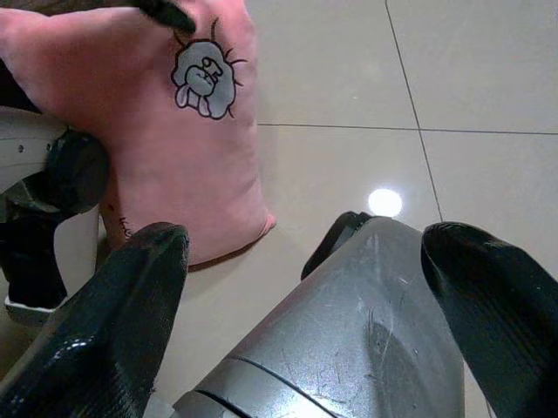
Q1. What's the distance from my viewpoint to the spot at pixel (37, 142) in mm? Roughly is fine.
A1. 310 mm

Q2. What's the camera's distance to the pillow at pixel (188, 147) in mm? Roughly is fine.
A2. 404 mm

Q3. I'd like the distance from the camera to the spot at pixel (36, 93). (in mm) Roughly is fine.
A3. 338 mm

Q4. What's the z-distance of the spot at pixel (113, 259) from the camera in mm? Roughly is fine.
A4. 72 mm

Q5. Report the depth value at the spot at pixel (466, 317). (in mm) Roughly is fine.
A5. 79 mm

